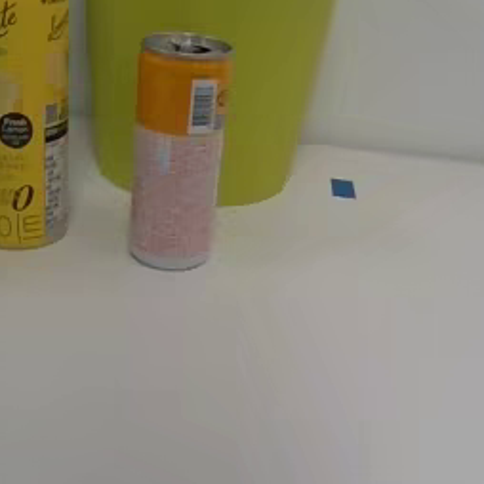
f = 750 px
Check whether the width of the orange-and-white can at pixel 178,149 is under 70 mm.
1) No
2) Yes
2
Check the length of the orange-and-white can at pixel 178,149.
1) 45 mm
2) 142 mm
3) 80 mm
2
Tell me the distance from the viewpoint to the orange-and-white can at pixel 178,149.
1) 424 mm
2) 922 mm
3) 2006 mm
4) 4365 mm
1
